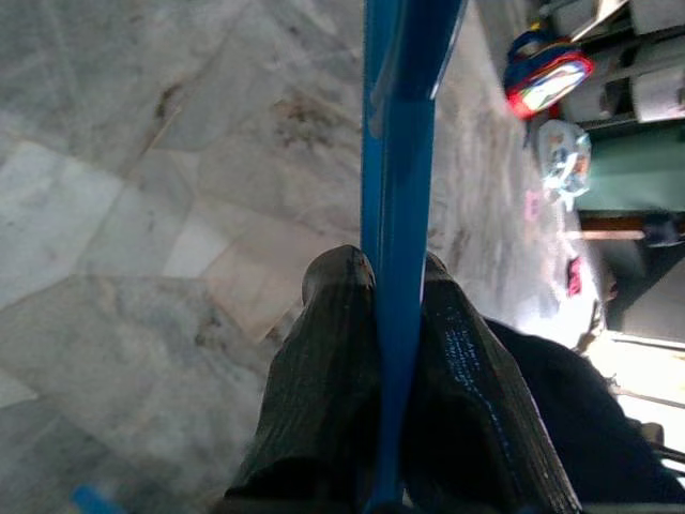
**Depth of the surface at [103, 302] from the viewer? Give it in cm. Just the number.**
72.8

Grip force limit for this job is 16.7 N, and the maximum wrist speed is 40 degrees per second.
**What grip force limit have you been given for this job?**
16.7 N

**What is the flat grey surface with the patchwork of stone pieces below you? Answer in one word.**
Floor

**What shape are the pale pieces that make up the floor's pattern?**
They are irregular, angular pieces with mostly straight edges.

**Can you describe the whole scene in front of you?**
My two dark gripper fingers are closed around a long blue bar or strip above a grey, stone-patterned floor. Along the right side there is clutter, including a colourful bag-like item and a clear bag or wrapped bundle, with bright light coming in at the lower right. The view of the room is tilted on its side.

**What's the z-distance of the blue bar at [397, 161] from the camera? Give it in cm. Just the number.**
5.7

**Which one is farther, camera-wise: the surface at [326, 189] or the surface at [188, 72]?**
surface at [326, 189]

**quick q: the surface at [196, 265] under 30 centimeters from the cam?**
No.

